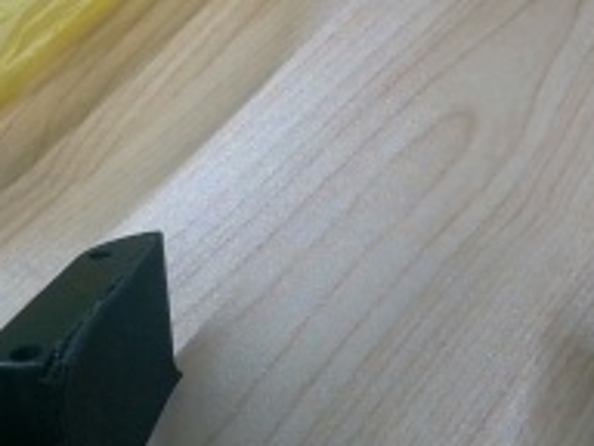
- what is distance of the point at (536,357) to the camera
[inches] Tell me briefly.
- Close to 4.0 inches.
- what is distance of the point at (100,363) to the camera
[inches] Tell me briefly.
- Close to 2.8 inches.
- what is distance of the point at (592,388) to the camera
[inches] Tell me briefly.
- Close to 3.9 inches.
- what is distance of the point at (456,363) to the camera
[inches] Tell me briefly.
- Close to 4.1 inches.
